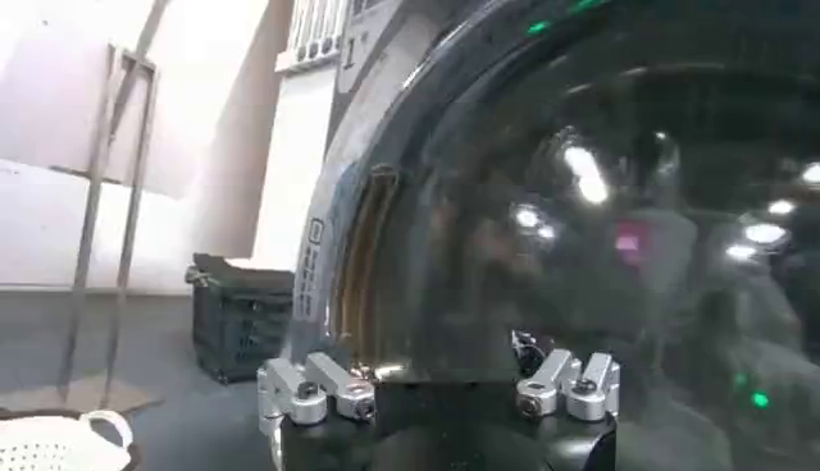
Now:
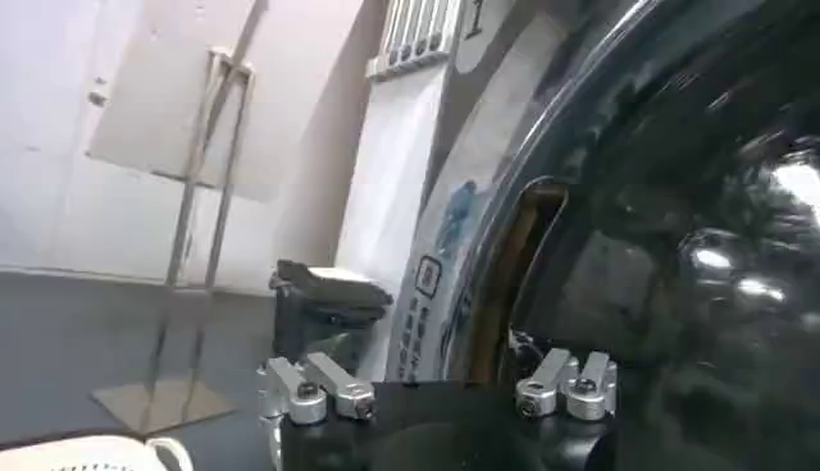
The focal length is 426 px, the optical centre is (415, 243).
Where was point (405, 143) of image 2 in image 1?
[317, 137]
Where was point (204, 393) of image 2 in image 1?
[122, 390]
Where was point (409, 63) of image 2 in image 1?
[315, 60]
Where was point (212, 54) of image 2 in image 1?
[112, 48]
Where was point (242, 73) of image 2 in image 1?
[146, 67]
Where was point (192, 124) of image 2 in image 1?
[95, 119]
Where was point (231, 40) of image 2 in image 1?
[132, 35]
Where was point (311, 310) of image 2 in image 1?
[231, 298]
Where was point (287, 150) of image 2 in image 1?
[198, 144]
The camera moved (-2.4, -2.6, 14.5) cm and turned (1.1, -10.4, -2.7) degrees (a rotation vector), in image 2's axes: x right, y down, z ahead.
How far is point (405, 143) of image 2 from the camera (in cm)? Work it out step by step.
Same point in image 1: (317, 137)
Lens distortion: small
With the camera's turn undone = (317, 137) rotated by (-1.1, 10.4, 2.7) degrees = (401, 145)
Disparity in x = 401 - 405 = -4 px, too small to triangulate
Depth ≈ 187.1 cm
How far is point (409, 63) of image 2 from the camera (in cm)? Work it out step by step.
Same point in image 1: (315, 60)
Lens distortion: small
With the camera's turn undone = (315, 60) rotated by (-1.1, 10.4, 2.7) degrees = (403, 71)
Disparity in y = 71 - 63 = 8 px, too small to triangulate
Depth ≈ 186.9 cm
